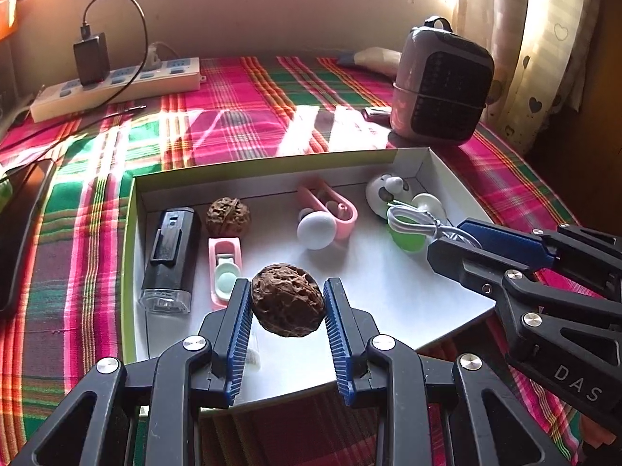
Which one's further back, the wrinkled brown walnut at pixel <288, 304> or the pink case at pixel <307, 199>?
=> the pink case
